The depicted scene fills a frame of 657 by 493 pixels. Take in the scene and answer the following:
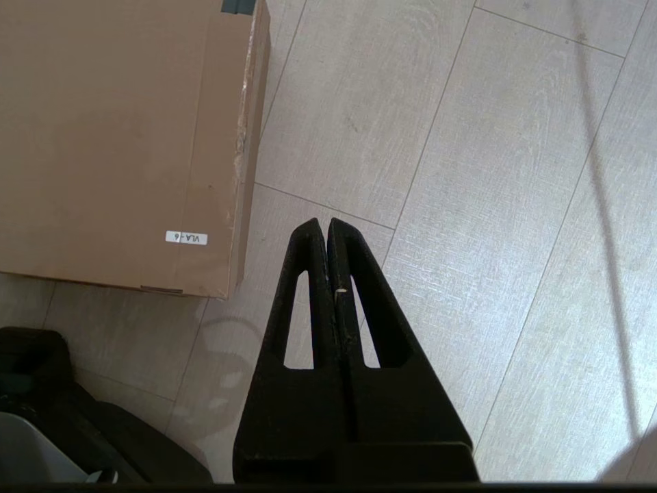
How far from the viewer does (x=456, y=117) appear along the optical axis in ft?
2.107

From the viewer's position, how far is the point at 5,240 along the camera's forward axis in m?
0.420

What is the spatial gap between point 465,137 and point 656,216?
310mm

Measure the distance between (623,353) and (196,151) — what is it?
2.237 feet

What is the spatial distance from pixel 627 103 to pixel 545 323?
335 millimetres

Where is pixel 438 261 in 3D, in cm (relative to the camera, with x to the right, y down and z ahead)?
(15.7, 2.2, 65.9)

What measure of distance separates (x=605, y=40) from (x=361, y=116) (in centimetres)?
35.9

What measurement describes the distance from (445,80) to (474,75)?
4.2 centimetres

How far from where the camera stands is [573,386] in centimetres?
69.4

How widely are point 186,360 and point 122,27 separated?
1.425ft

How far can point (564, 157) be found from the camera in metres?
0.664

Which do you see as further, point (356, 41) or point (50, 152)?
point (356, 41)

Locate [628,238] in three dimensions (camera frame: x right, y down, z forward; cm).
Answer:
(43.9, -1.1, 68.7)

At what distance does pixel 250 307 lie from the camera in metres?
0.631

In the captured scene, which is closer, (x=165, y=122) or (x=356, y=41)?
(x=165, y=122)

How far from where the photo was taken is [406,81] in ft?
2.064

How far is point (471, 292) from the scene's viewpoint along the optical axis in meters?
0.668

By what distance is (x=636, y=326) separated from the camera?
699mm

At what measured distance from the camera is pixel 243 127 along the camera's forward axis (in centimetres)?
45.2

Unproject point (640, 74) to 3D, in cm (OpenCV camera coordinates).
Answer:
(44.0, -24.4, 66.3)
